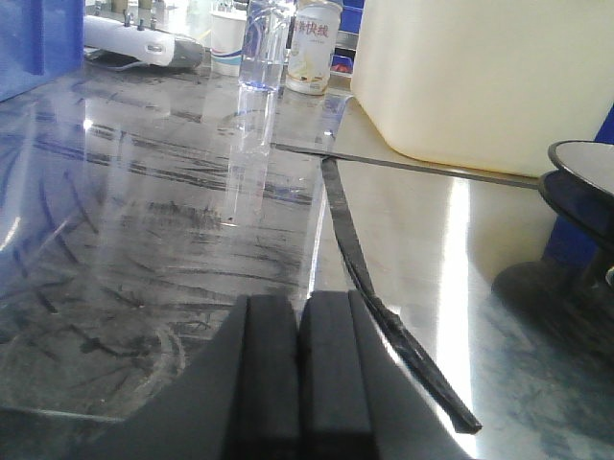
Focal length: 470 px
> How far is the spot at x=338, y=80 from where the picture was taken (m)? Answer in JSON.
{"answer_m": 0.892}
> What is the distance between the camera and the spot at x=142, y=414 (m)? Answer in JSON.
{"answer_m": 0.068}
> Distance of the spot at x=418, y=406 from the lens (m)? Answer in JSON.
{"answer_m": 0.074}
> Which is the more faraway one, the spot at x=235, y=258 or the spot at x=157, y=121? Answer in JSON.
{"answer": "spot at x=157, y=121"}
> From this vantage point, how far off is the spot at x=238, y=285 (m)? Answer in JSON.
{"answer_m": 0.257}
